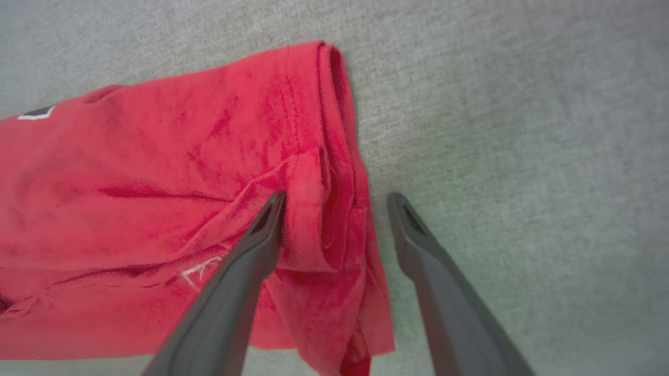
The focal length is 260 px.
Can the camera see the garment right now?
yes
